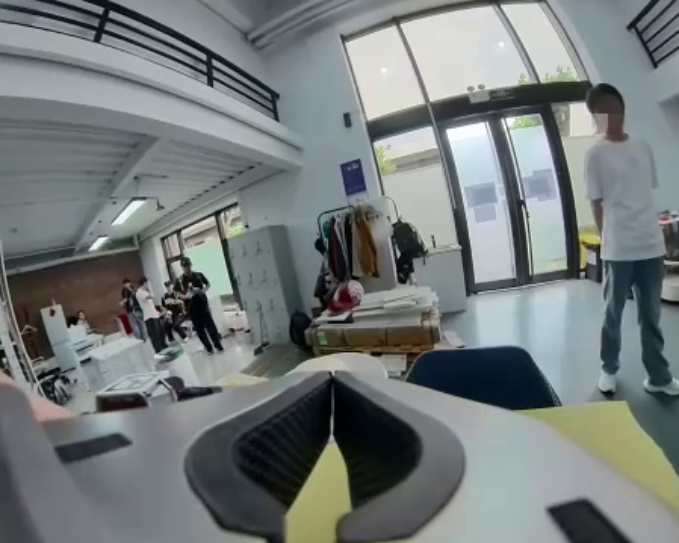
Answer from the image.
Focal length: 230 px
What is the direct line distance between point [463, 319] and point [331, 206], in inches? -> approximately 88.4 in
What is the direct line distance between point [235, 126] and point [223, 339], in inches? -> approximately 139.4 in
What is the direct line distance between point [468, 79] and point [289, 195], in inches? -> approximately 124.9 in
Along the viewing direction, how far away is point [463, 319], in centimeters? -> approximately 234.0 cm
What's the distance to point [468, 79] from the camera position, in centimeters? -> approximately 236.4 cm
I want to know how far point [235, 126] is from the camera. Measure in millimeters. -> approximately 2019 mm
